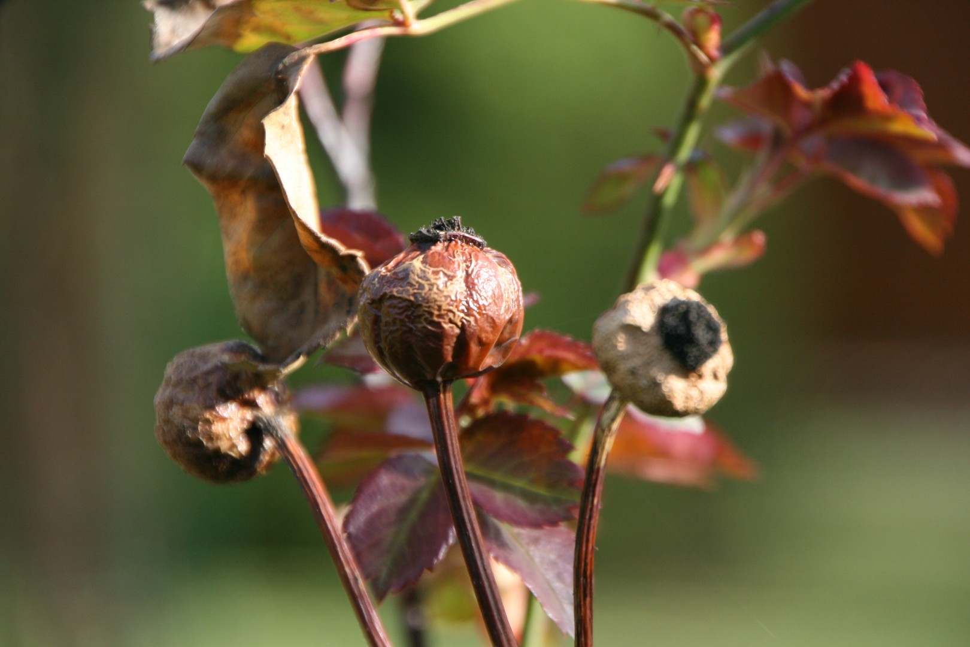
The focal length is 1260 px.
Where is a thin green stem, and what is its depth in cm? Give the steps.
Pixel: (674, 175)
Edges: (630, 290), (715, 65)
Span in pixels = sqrt((715 - 630)^2 + (290 - 65)^2) = 241 px
Real span: about 2.8 cm
Depth = focal length * real span / span in pixels = 1260 * 2.8 / 241 = 14.6 cm
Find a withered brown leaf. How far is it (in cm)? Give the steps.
Pixel: (273, 212)
Edges: (239, 67), (306, 352)
Span in pixels = sqrt((306 - 239)^2 + (352 - 67)^2) = 293 px
Real span: about 2.8 cm
Depth = focal length * real span / span in pixels = 1260 * 2.8 / 293 = 12.0 cm
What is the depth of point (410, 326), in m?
0.106
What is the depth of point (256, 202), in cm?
12.0
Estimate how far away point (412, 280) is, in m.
0.107
